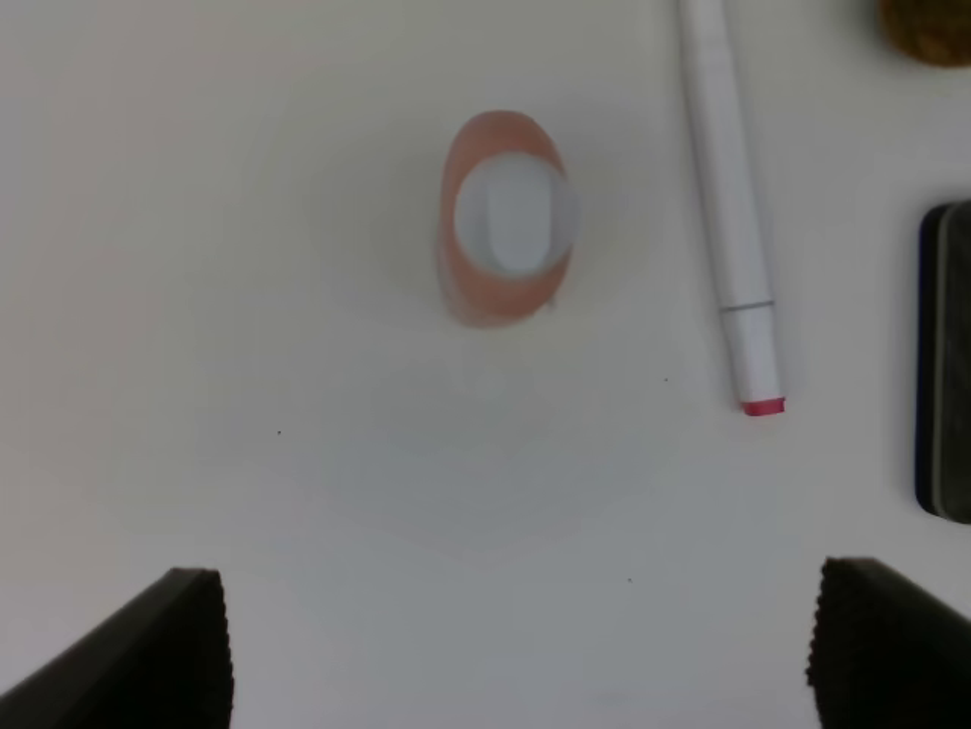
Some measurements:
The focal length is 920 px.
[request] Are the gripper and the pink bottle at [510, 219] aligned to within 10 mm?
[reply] Nope.
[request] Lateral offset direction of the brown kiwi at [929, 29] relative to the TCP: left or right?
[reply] Right.
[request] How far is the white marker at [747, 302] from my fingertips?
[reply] 219 mm.
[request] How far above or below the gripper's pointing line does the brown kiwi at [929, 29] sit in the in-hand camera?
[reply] Up by 60 mm.
